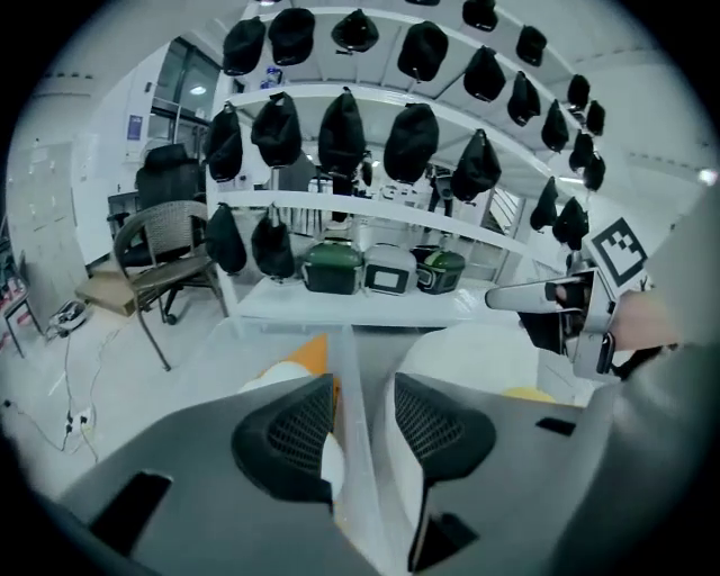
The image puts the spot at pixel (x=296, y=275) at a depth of ninety-one centimetres.
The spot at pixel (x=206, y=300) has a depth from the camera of ninety-four centimetres.
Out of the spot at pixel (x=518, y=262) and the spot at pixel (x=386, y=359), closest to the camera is the spot at pixel (x=386, y=359).
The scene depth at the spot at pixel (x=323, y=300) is eighty-three centimetres.
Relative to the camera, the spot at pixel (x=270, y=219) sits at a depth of forty-nine centimetres.
